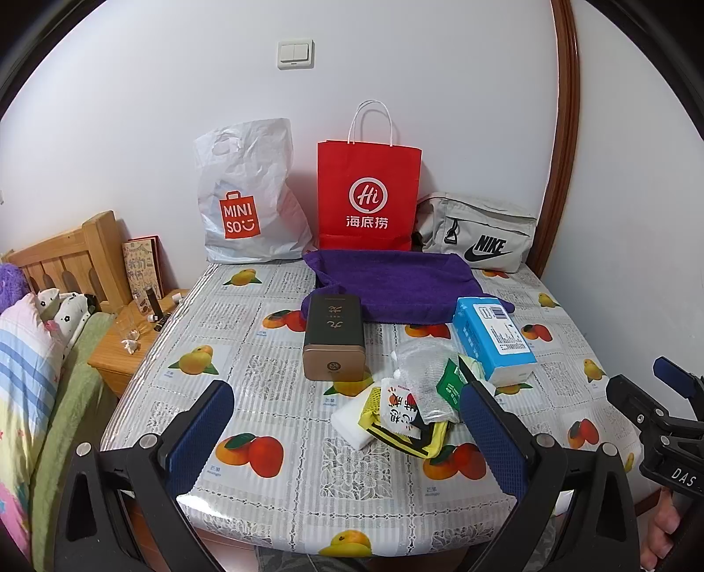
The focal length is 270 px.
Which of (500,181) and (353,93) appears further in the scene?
(500,181)

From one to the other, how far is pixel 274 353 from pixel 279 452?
0.533ft

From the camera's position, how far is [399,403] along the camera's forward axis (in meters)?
0.280

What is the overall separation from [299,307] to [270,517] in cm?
35.3

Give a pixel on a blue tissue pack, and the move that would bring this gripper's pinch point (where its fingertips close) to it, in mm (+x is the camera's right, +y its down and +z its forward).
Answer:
[493, 343], offset (215, 21, 224)

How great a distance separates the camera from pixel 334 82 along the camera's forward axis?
0.500m

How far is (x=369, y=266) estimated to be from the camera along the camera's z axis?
0.608 m

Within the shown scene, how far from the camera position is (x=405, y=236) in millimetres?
627

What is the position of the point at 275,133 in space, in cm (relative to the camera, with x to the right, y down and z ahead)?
(-13.9, -33.5, 43.4)

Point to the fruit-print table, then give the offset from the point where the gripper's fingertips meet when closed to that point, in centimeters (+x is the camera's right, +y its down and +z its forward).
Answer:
(264, 379), offset (-11.6, 6.8, 22.9)

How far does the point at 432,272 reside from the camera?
1.982 ft

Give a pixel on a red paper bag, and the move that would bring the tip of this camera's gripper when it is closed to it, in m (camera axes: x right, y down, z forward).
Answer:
(368, 198), offset (0.047, -0.276, 0.444)

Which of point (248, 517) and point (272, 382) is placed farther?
point (272, 382)

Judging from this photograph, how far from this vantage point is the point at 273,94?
50.9 cm

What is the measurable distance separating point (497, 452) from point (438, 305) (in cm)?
40.3

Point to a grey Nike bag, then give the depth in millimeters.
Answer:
(480, 238), 602 millimeters

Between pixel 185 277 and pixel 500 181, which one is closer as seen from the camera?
pixel 500 181

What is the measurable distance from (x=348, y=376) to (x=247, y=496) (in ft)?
0.681

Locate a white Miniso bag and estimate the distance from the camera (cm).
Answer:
(247, 198), 48.6 cm

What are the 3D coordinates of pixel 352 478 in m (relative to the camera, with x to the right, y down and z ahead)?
(0.005, 0.192, 0.257)

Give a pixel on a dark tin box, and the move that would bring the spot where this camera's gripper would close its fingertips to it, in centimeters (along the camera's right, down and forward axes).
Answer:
[335, 335], offset (-1.6, 0.3, 22.2)

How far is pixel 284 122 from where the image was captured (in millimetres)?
435

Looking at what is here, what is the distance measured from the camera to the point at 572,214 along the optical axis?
589 millimetres
